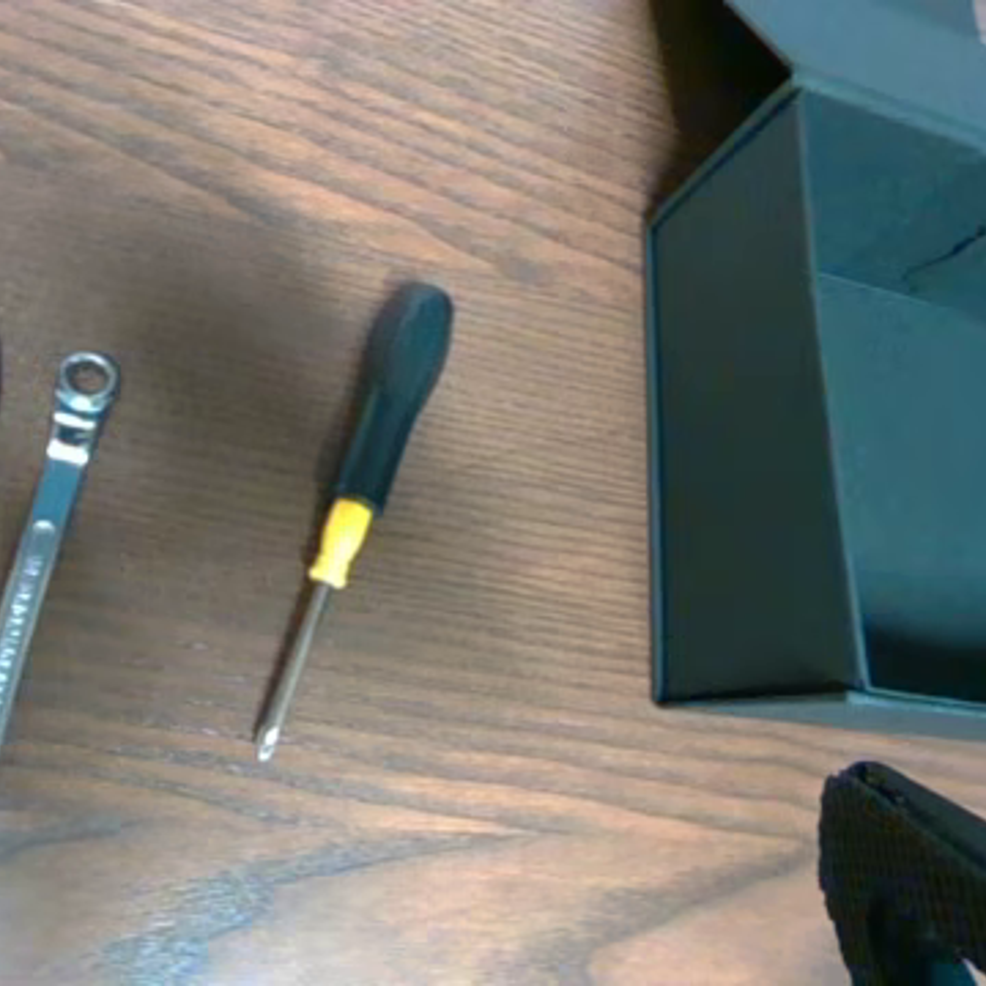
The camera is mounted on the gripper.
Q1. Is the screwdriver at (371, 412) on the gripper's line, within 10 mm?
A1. No

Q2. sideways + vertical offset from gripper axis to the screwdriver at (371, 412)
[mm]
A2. Left: 5 mm / down: 22 mm

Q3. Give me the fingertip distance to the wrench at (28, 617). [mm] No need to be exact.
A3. Approximately 159 mm

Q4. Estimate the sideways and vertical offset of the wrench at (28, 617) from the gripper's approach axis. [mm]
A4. Left: 91 mm / down: 55 mm

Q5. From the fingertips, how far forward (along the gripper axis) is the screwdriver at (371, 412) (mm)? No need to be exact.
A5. Approximately 176 mm

